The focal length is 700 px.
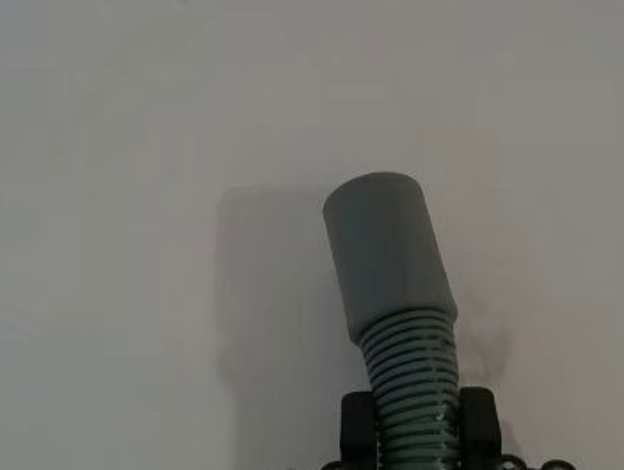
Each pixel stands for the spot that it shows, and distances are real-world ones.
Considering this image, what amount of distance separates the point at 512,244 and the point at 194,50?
0.124 meters

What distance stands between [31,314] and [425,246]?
113 millimetres

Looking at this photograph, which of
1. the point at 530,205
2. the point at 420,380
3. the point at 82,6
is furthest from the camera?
the point at 82,6

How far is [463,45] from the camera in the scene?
0.734ft

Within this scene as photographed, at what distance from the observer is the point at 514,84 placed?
8.39 inches

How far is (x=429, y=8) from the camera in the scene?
0.233m

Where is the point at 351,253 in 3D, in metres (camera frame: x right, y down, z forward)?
(0.010, 0.005, 0.169)

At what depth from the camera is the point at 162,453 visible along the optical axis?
0.179m

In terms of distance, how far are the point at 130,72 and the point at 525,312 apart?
0.491 ft

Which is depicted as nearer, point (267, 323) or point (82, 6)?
point (267, 323)

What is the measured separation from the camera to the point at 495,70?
217 mm

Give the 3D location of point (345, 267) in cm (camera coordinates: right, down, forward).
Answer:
(0.9, 0.8, 17.0)

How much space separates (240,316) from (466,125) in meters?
0.088

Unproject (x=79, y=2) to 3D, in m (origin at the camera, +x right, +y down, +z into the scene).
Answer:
(-0.081, -0.081, 0.260)

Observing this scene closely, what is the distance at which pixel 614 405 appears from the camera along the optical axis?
16.8 centimetres

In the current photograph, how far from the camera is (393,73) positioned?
0.224 metres

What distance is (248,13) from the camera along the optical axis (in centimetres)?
24.5

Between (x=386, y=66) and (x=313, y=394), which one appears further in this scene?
(x=386, y=66)

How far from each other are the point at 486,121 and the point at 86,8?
14.7cm

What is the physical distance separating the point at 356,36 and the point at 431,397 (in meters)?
0.130

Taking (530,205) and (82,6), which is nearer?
(530,205)

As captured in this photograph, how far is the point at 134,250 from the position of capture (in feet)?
0.683

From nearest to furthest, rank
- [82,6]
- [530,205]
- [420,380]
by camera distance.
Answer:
[420,380] < [530,205] < [82,6]
